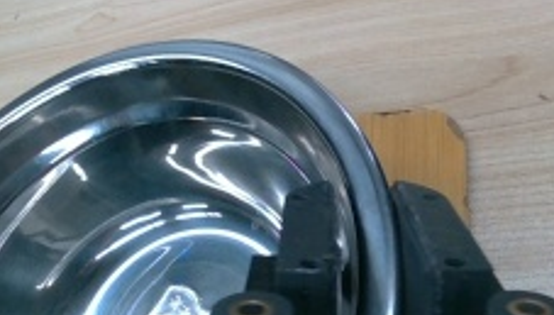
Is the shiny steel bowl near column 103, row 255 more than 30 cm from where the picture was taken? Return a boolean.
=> false
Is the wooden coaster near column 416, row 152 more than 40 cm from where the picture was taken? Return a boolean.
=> false
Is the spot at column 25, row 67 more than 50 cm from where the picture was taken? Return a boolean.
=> false
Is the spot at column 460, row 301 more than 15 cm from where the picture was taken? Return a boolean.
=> false
